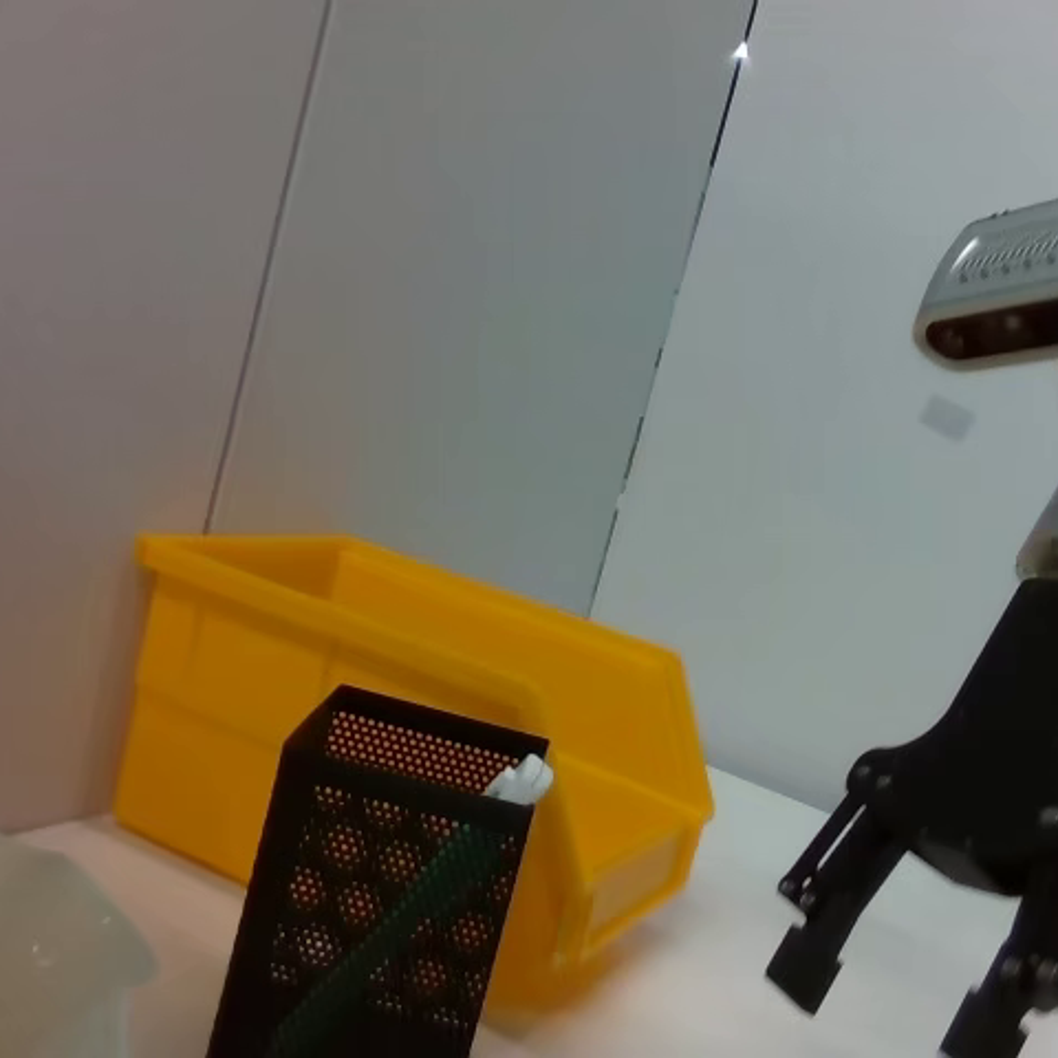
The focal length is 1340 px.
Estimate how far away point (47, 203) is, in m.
0.449
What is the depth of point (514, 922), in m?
0.468
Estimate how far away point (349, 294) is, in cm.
60.2
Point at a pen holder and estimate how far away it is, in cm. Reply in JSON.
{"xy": [375, 909], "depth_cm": 37.3}
